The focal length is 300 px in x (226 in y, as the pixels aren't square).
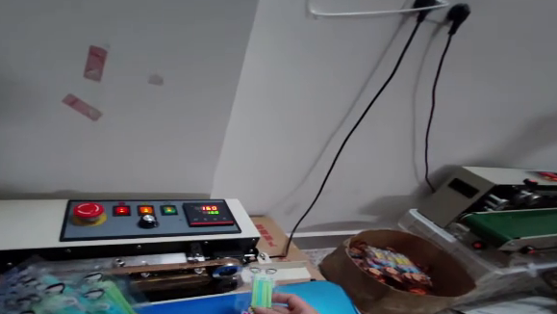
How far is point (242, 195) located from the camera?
2.968 feet

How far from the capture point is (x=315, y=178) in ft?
3.214

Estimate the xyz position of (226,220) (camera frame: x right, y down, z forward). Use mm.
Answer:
(-84, 135, 467)

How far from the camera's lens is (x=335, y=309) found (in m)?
0.435

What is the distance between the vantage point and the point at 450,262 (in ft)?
3.389

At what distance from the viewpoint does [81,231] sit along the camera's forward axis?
1.181ft

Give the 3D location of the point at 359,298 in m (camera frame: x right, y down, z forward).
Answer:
(0.255, 0.579, 0.872)

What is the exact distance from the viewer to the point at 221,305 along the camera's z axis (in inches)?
14.72

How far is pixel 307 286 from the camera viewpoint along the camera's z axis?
19.20 inches

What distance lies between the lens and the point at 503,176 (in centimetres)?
110.7

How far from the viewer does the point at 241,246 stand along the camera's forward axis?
1.510 ft

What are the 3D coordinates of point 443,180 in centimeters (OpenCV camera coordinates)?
(57.1, 12.7, 116.3)
